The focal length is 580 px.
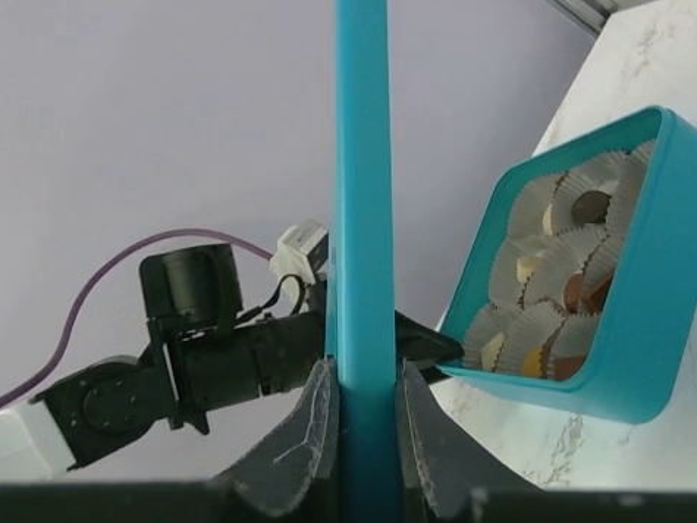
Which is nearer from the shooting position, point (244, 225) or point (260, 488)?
point (260, 488)

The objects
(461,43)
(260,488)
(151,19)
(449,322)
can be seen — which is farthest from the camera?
(461,43)

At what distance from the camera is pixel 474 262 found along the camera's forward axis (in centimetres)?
48.8

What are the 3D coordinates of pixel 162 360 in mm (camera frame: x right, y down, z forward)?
(-131, 70, 406)

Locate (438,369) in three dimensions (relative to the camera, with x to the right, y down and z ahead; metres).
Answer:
(0.070, 0.085, 0.443)

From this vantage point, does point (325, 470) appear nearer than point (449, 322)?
Yes

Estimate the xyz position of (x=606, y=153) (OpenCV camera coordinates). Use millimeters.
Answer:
(187, -78, 409)

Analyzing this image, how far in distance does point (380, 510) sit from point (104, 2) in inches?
22.89

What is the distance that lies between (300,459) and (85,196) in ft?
1.889

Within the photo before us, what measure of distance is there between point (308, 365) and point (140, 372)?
0.118 meters

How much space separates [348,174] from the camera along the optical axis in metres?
0.132

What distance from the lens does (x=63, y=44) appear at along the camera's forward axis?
0.559m

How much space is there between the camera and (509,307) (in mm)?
438

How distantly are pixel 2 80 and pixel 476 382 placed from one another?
508 millimetres

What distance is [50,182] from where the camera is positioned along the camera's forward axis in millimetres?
583

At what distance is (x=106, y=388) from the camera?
38.7cm

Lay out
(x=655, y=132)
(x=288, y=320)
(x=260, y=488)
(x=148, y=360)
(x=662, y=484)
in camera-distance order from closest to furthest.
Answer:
(x=260, y=488), (x=662, y=484), (x=655, y=132), (x=148, y=360), (x=288, y=320)

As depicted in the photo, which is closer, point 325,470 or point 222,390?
point 325,470

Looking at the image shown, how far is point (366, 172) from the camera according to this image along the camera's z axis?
131mm

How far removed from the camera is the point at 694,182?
0.321 m

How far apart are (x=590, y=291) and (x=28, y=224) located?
0.528 metres

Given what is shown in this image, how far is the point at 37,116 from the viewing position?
568mm

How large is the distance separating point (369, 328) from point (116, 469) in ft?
2.101
